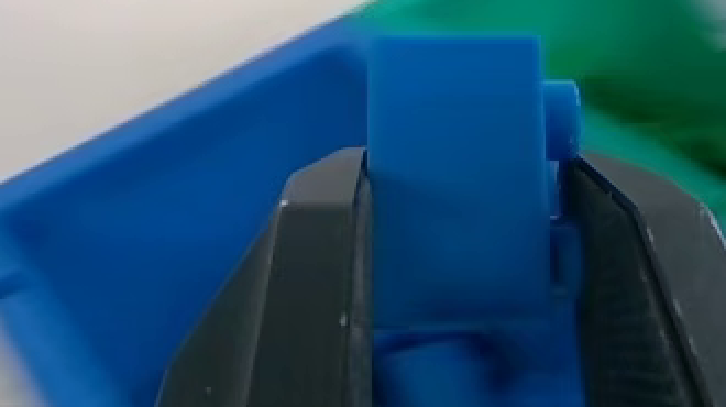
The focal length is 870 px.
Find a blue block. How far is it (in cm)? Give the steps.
Pixel: (460, 168)
Edges: (473, 38), (473, 322)
Apparent size = 322 − 38 = 284 px
Actual size ≈ 3.0 cm
Distance = focal length × actual size / apparent size = 870 × 3.0 / 284 = 9.2 cm
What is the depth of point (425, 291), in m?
0.091
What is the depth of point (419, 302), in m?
0.091
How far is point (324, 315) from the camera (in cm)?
6.5
